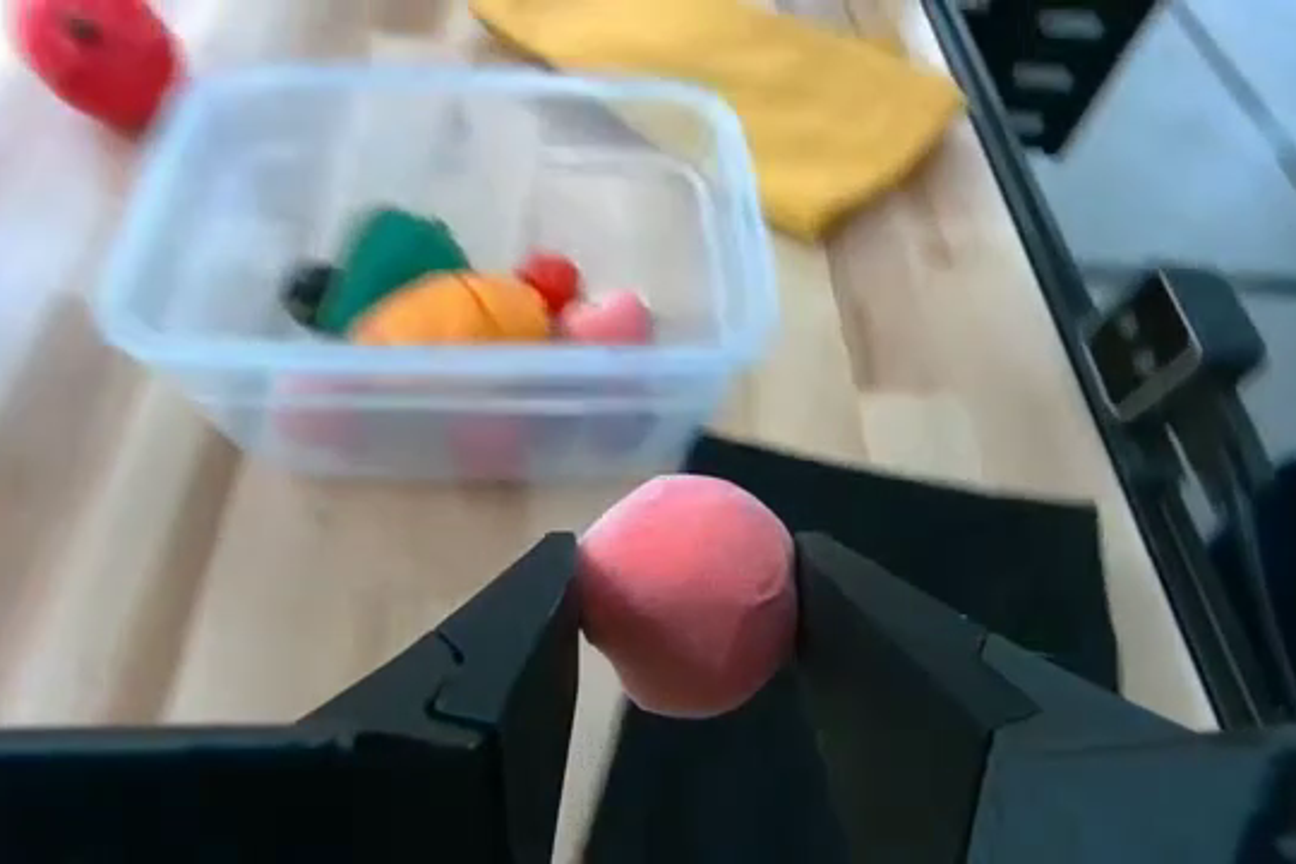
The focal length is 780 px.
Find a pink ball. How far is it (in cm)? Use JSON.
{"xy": [687, 596], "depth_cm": 9.3}
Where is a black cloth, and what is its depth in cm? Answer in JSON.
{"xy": [714, 800], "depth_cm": 21.3}
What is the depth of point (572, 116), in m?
0.260
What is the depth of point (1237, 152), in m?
2.033
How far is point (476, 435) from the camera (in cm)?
22.7
